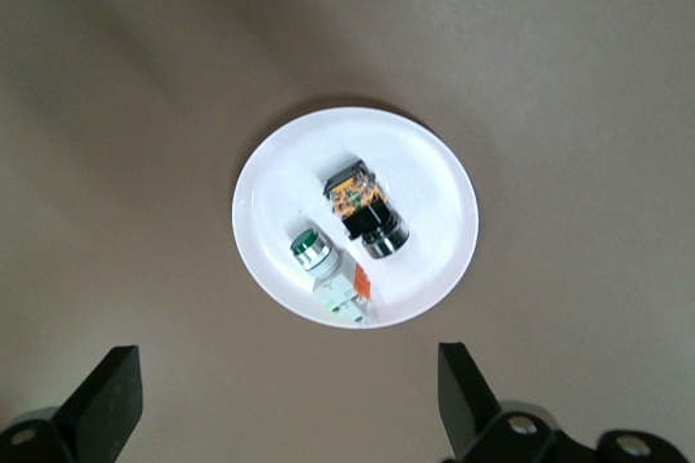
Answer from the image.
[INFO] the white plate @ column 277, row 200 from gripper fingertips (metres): 0.233
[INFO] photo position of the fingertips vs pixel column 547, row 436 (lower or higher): higher
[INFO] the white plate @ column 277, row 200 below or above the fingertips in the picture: above
